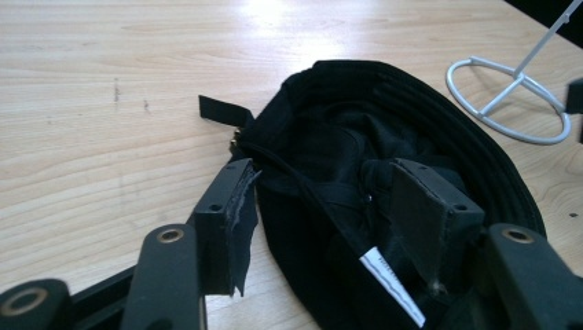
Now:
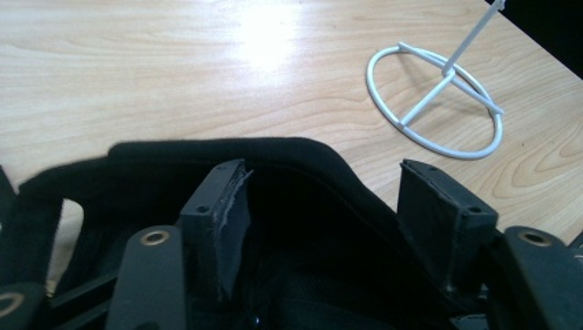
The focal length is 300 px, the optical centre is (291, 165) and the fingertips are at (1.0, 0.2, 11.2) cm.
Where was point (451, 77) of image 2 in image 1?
[522, 79]
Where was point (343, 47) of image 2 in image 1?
[424, 60]
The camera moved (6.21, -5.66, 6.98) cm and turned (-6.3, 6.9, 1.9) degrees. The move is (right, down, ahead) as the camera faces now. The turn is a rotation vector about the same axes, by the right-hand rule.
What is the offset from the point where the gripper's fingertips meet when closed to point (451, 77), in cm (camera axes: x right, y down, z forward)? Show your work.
Same point in image 1: (522, 79)
Lens distortion: small
Without the rotation = (522, 79) rotated by (6.3, -6.9, -1.9) degrees = (473, 44)
Shift in y = 44 − 77 = -33 px
Pixels from centre = 44 − 165 = -121 px
Depth = (focal length × move down − pixels from centre × move ahead) / shift = (300 × (-5.66) − (-121) × 6.98) / (-33) = (-1698 − (-844.58)) / (-33) = -853.42 / (-33) = 25.9 cm
Right of the camera ≈ 14.0 cm
Down from the camera ≈ -7.7 cm
From the fingertips = (right, down, depth) − fingertips = (14.0, -7.7, 25.9) − (1.0, 0.2, 11.2) = (13.0, -7.9, 14.7) cm
Between the fingers? no
